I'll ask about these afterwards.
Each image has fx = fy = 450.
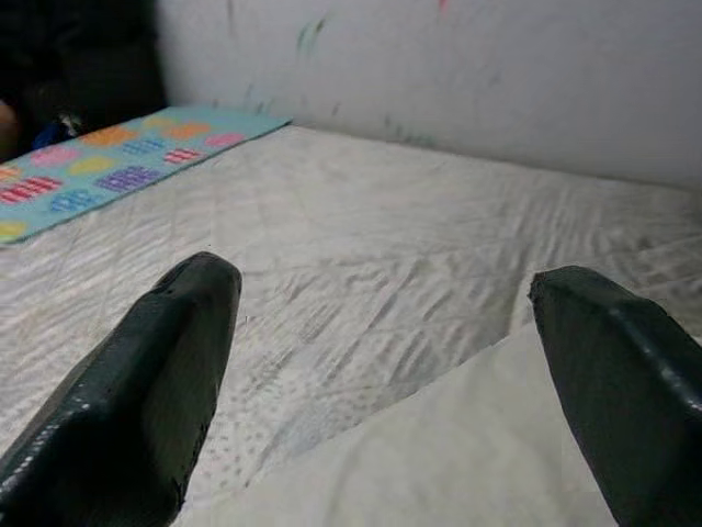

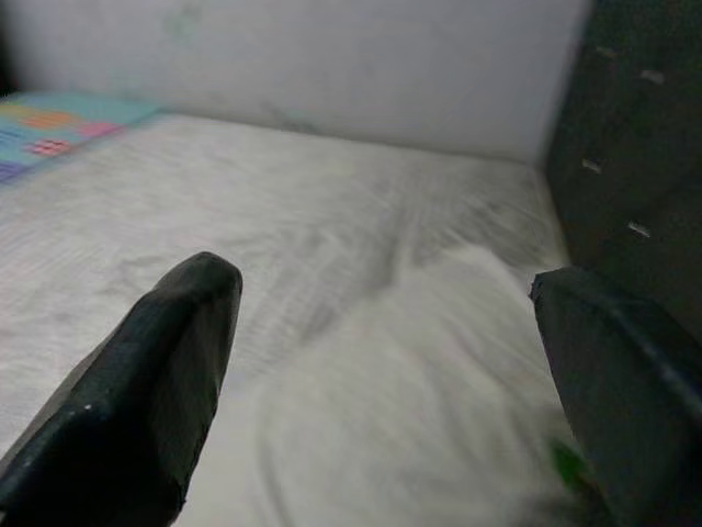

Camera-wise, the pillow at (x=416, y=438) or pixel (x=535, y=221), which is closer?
Pretty sure it's the pillow at (x=416, y=438).

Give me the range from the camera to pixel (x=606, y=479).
I'd say 7.6 cm.

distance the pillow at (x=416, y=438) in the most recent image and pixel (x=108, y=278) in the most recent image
It's about 59.8 cm.

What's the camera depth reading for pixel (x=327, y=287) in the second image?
Roughly 74.9 cm from the viewpoint.

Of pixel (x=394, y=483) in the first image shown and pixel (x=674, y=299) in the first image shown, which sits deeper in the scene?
Pixel (x=674, y=299) in the first image shown, it's more distant.

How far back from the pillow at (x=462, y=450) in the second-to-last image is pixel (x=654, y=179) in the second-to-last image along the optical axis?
Close to 70.5 cm.

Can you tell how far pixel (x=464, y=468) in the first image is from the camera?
Roughly 31.1 cm from the viewpoint.

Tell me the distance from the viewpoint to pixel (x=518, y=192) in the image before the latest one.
Roughly 100.7 cm.

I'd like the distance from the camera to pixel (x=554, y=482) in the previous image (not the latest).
The camera is 29.2 cm from pixel (x=554, y=482) in the previous image (not the latest).

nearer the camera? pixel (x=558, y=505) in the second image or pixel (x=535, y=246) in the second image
Looks like pixel (x=558, y=505) in the second image.

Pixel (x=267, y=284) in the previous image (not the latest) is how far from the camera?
That's 74.0 cm.

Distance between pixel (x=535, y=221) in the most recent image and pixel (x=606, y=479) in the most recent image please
The distance is about 96.2 cm.

